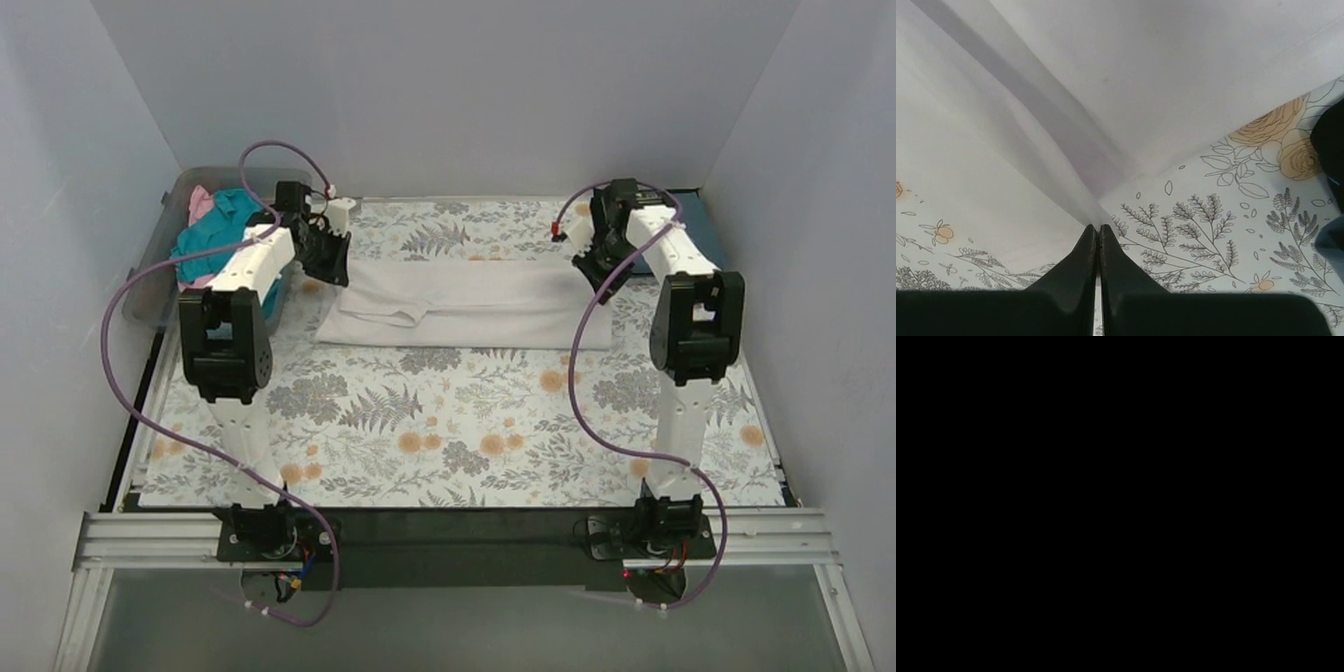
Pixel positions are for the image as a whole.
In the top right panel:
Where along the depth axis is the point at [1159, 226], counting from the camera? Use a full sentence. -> The scene depth at the point at [1159, 226] is 208mm.
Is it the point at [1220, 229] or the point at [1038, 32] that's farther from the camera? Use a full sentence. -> Of the point at [1220, 229] and the point at [1038, 32], the camera is farther from the point at [1220, 229].
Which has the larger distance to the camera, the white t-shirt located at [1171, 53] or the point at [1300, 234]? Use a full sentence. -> Of the pair the white t-shirt located at [1171, 53] and the point at [1300, 234], the one farther out is the point at [1300, 234].
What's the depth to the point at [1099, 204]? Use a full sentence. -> From the lens, the point at [1099, 204] is about 199mm away.
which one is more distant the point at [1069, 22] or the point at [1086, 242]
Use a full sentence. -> From the camera's viewpoint, the farther of the point at [1069, 22] and the point at [1086, 242] is the point at [1069, 22].
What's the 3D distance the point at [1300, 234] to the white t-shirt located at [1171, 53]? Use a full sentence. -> As the crow flies, the point at [1300, 234] to the white t-shirt located at [1171, 53] is 142mm.
